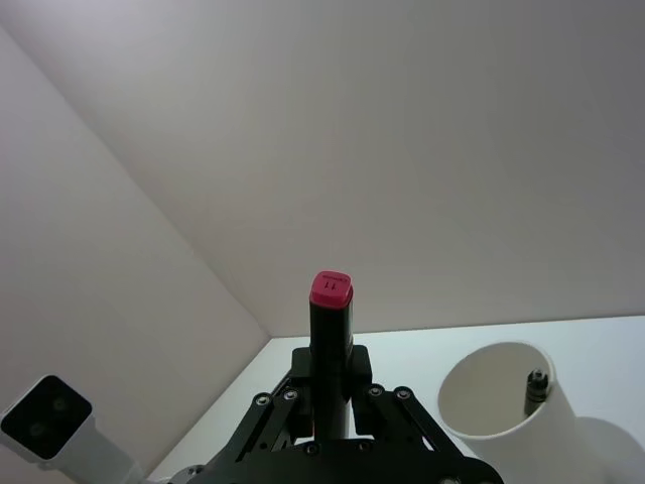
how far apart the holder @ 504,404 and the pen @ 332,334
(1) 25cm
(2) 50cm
1
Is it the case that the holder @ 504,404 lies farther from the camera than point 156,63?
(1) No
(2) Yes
1
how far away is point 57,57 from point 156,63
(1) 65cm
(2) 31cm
2
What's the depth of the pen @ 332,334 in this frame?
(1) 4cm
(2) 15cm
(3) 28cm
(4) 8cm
2
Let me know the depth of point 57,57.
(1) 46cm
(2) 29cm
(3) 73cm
3
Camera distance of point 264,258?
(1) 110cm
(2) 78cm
2
